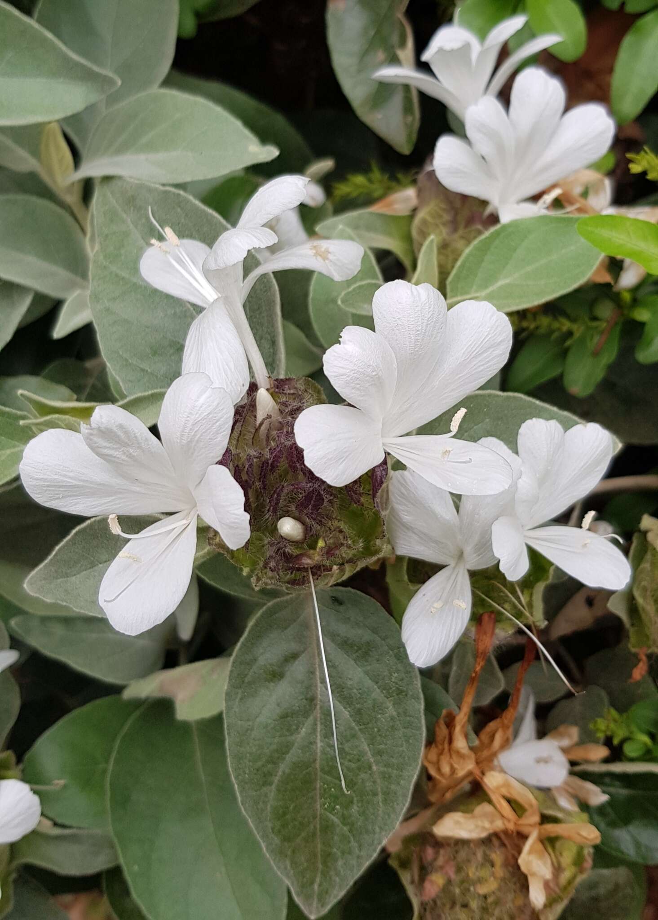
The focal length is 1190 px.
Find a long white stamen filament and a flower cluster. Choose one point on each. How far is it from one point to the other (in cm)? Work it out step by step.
Long white stamen filament: pixel (329, 683), depth ≈ 22.8 cm
Flower cluster: pixel (499, 131), depth ≈ 24.8 cm
Gap across the image ≈ 11.7 cm
Depth gap = 24.8 - 22.8 = 2.0 cm
Distance = sqrt(gap across the image^2 + depth gap^2) = sqrt(11.7^2 + 2.0^2) = 11.9 cm
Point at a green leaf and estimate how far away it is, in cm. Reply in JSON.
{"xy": [150, 310], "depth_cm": 24.4}
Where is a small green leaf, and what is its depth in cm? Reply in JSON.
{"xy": [170, 141], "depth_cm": 26.9}
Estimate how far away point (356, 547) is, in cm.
20.8
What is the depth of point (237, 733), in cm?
22.9
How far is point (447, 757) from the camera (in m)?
0.24
